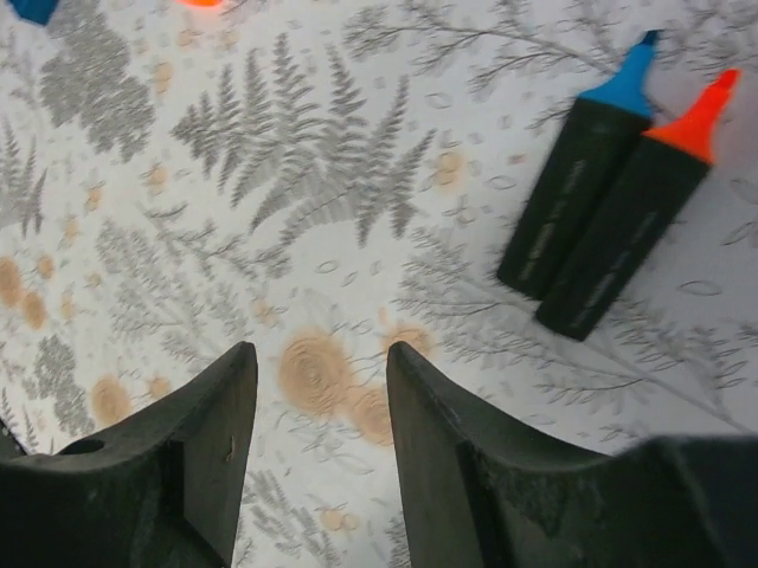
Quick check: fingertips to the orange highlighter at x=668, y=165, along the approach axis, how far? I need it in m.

0.056 m more.

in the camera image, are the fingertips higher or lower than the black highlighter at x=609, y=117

The fingertips are lower in the camera image.

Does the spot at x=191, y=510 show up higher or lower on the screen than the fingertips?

In the shot, the spot at x=191, y=510 appears lower than the fingertips.

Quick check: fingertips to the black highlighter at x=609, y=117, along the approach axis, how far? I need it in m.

0.075 m more.

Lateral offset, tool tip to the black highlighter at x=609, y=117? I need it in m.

Maybe 0.098 m to the right.

